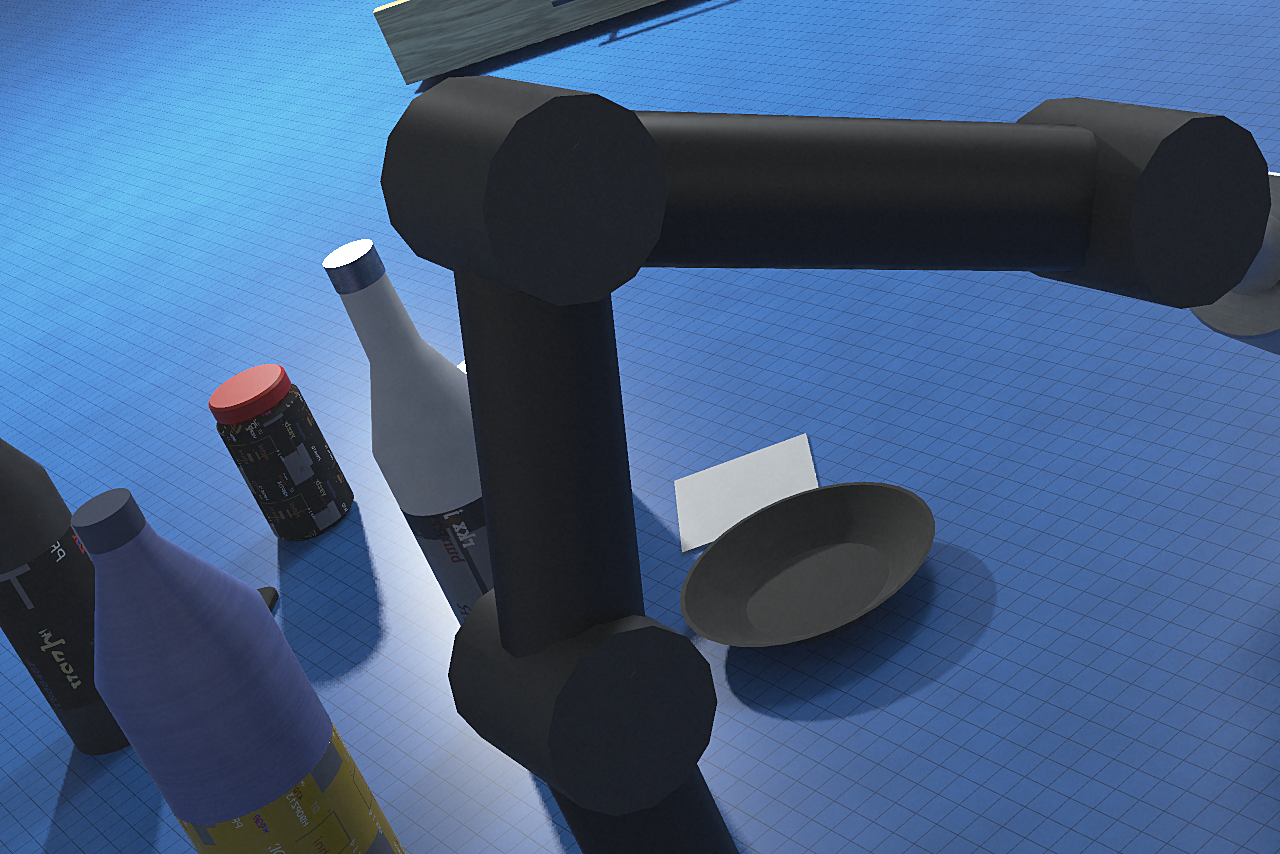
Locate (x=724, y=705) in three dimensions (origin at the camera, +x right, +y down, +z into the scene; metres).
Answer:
(0.048, 0.158, 1.253)

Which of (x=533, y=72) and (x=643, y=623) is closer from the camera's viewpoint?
(x=643, y=623)

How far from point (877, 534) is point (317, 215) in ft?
3.541

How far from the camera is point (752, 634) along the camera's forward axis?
1.290m

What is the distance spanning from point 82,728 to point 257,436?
246 millimetres

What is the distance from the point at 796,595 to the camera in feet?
4.310

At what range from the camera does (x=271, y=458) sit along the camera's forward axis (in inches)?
62.78

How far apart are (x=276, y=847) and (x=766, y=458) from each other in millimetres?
520

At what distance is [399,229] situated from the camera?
90.1 cm

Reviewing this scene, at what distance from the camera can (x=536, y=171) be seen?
2.735 feet

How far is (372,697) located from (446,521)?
20.6 cm

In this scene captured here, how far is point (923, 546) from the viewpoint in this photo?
4.177ft

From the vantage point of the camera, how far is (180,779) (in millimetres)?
1041

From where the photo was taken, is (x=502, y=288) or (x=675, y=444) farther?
(x=675, y=444)

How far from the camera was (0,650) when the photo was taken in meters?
1.672

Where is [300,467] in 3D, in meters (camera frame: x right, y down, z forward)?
(-0.246, 0.029, 1.604)

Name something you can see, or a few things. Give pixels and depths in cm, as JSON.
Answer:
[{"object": "plate", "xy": [807, 565], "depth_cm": 133.7}, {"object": "jar", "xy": [281, 453], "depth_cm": 159.5}]
